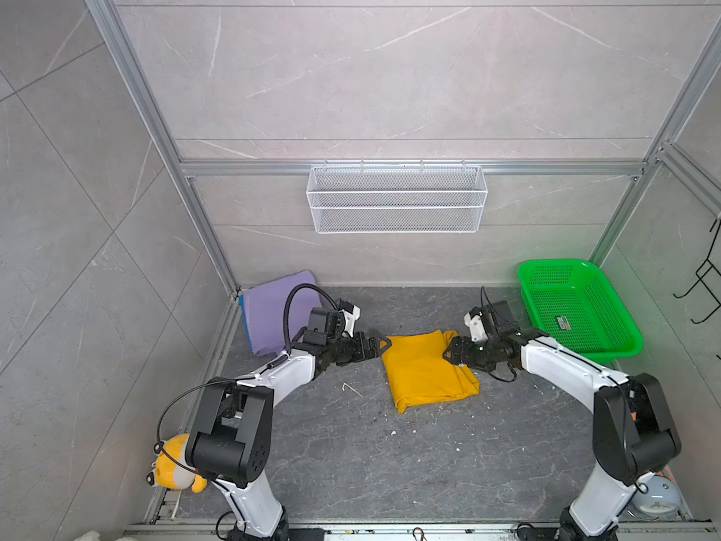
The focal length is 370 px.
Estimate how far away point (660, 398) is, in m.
0.50
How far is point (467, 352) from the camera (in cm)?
84.0
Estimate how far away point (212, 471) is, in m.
0.49
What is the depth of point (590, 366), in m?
0.56
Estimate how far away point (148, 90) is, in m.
0.80
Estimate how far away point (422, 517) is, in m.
0.80
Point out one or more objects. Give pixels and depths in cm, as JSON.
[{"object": "white wire mesh basket", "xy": [338, 203], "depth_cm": 90.0}]
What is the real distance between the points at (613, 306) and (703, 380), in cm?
32.1
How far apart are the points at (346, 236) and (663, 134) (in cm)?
84.1
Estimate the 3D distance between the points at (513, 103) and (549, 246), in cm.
46.7
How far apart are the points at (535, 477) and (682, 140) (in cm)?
86.1
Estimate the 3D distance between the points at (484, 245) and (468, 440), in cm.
58.8
